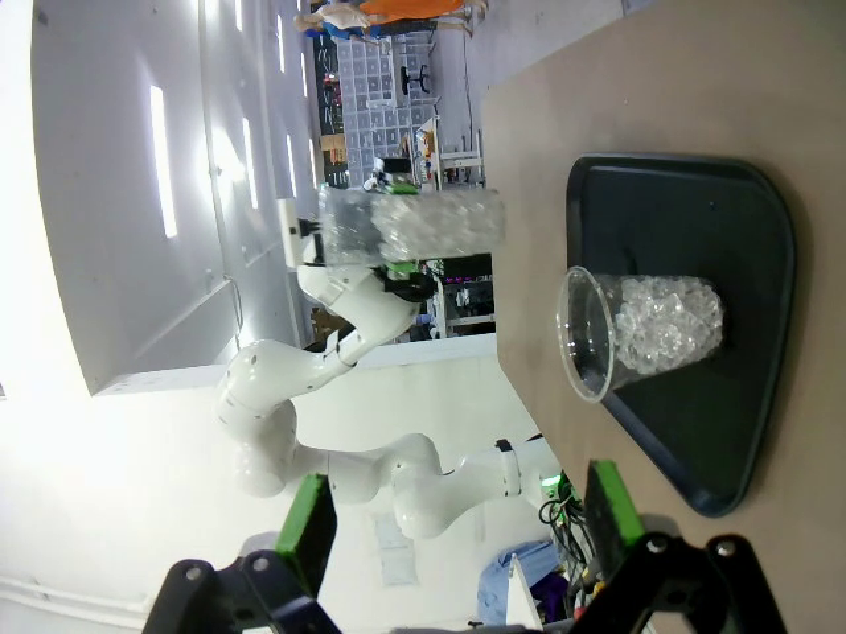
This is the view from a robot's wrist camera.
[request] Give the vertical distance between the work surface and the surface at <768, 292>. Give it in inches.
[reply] 0.0 inches
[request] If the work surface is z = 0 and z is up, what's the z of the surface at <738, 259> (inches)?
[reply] 0.0 inches
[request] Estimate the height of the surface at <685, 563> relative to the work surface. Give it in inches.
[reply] 7.1 inches
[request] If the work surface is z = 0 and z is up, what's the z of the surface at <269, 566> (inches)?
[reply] 10.7 inches
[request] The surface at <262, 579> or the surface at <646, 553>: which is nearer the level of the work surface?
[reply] the surface at <646, 553>
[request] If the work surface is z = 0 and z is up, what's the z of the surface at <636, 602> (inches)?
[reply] 7.7 inches
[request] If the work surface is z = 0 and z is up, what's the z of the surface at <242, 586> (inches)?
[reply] 11.0 inches
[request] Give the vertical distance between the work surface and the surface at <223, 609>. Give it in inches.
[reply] 11.2 inches
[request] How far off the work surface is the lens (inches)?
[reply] 9.3 inches
